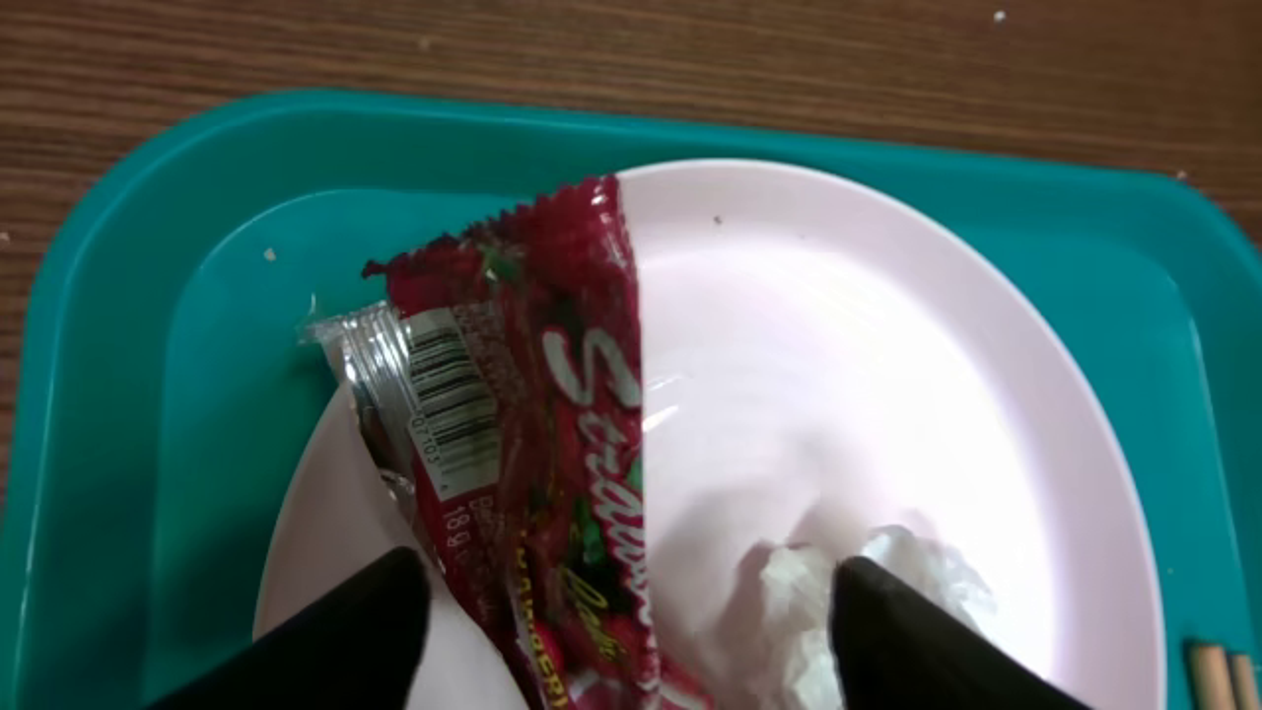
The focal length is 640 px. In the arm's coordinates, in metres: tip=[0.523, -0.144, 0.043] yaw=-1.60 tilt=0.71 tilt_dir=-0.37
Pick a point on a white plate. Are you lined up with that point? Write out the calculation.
White plate: at (870, 397)
Going straight down, the gripper lands at: (626, 583)
Offset right in the image: about 0.072 m
Offset up in the image: about 0.036 m
Image right, in the arm's axes = (cos(yaw), sin(yaw)) = (cos(-1.60), sin(-1.60)) = (-0.029, -1.000)
Image up, in the arm's axes = (-sin(yaw), cos(yaw)) = (1.000, -0.029)
Move = offset right * image right + offset up * image up = 0.072 * (-0.029, -1.000) + 0.036 * (1.000, -0.029) = (0.034, -0.073) m
New position = tip + move = (0.523, -0.144) + (0.034, -0.073) = (0.557, -0.217) m
Length of the move = sqrt(0.034^2 + (-0.073)^2) = 0.081 m
Lined up (within 0.02 m)? 0.081 >= 0.02, so no
